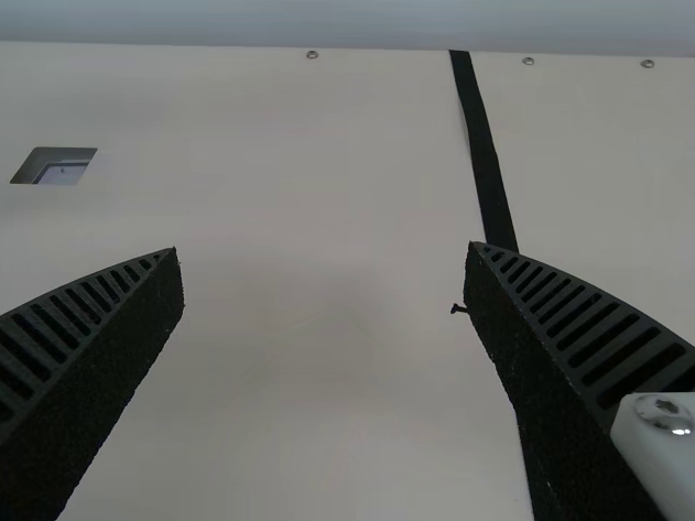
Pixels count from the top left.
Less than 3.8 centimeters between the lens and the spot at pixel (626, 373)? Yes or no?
no
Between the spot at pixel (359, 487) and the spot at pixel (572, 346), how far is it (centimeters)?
20.0 centimeters
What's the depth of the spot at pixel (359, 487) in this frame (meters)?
0.240 meters
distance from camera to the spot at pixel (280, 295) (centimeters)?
31.6 centimeters
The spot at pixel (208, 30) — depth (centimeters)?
55.1 centimeters
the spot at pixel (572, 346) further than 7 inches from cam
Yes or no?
no
